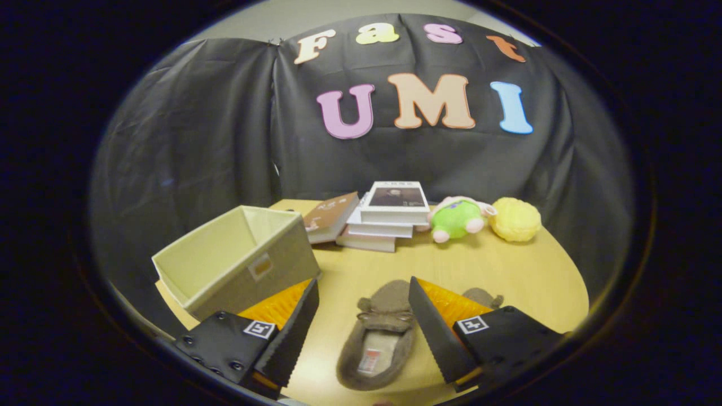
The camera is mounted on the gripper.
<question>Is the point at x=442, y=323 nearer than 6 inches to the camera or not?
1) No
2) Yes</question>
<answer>2)</answer>
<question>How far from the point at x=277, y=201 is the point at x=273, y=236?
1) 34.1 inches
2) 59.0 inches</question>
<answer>1)</answer>
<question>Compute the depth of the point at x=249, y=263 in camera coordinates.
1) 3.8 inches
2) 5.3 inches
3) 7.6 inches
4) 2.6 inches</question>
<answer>3)</answer>
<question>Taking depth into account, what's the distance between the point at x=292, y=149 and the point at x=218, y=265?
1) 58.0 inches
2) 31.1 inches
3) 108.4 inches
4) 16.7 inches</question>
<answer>2)</answer>
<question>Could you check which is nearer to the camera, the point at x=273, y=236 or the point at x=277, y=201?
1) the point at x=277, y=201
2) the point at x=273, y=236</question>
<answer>2)</answer>
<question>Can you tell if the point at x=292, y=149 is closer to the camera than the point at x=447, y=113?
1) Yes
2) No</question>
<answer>2)</answer>
